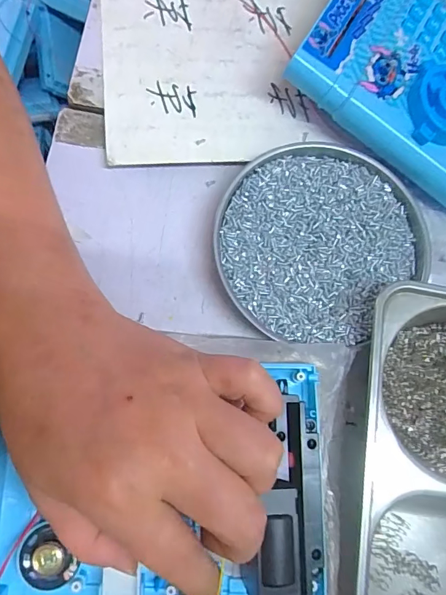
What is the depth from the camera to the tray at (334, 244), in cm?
27.2
